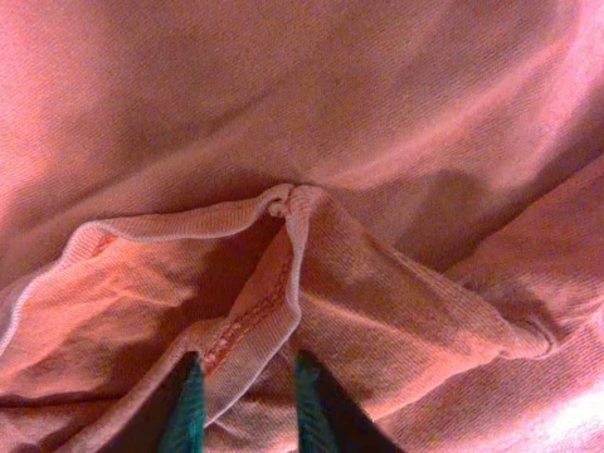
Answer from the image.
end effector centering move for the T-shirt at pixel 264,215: Right by 0 in, up by 1 in
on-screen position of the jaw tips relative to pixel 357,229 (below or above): Below
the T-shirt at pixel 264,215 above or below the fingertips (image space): Above
